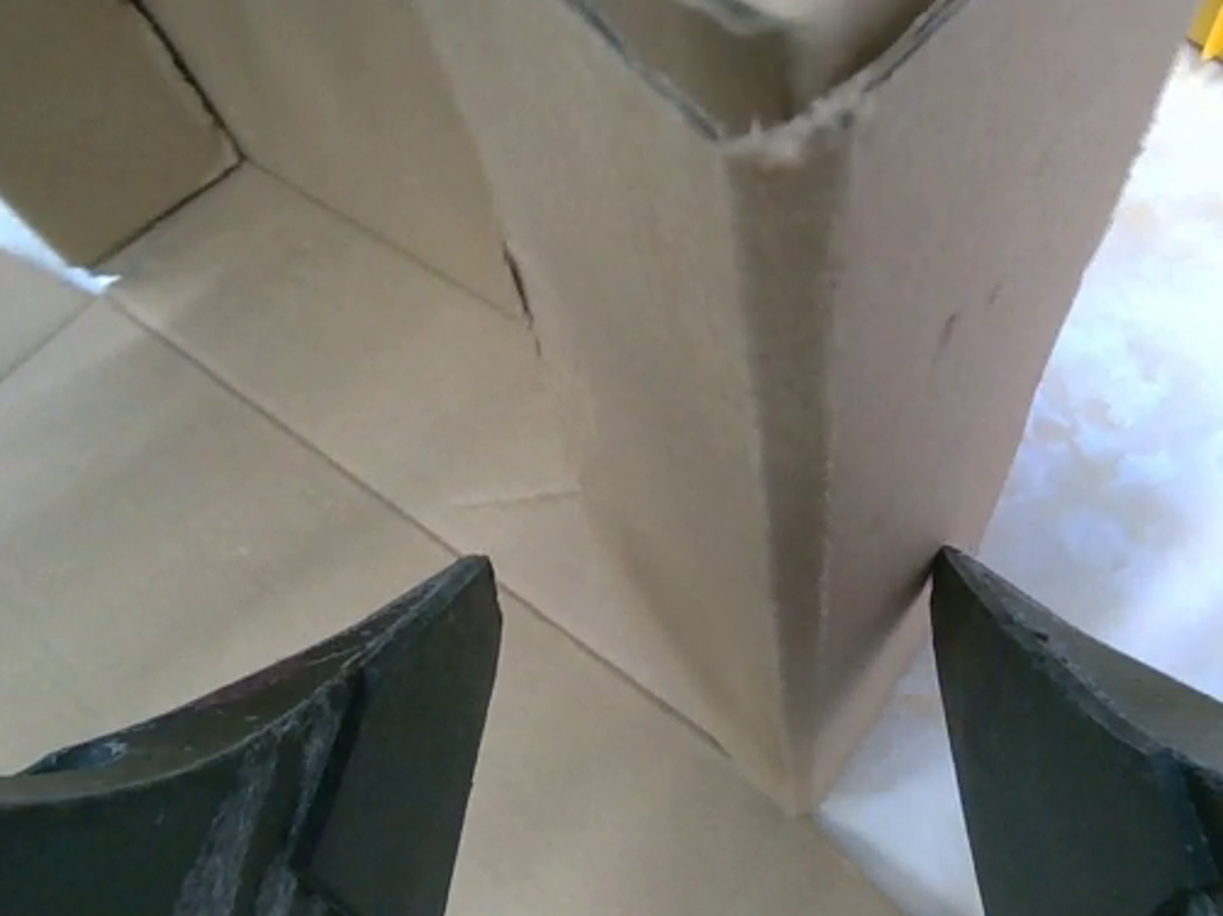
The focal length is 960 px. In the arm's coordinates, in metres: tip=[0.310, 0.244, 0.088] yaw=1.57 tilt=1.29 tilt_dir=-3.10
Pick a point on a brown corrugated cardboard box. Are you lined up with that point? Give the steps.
Brown corrugated cardboard box: at (749, 147)
Where the gripper would land if lowered straight down: (763, 667)
Gap right in the image: about 0.017 m
Gap up in the image: about -0.002 m
Image right, in the arm's axes = (cos(yaw), sin(yaw)) = (cos(1.57), sin(1.57)) = (0.001, 1.000)
Image up, in the arm's axes = (-sin(yaw), cos(yaw)) = (-1.000, 0.001)
Move = gap right * image right + gap up * image up = 0.017 * (0.001, 1.000) + (-0.002) * (-1.000, 0.001) = (0.002, 0.017) m
Target = tip + move = (0.310, 0.244) + (0.002, 0.017) = (0.312, 0.261) m
Distance to move = sqrt(0.002^2 + 0.017^2) = 0.017 m
Lined up (within 0.02 m)? 0.017 < 0.02, so yes
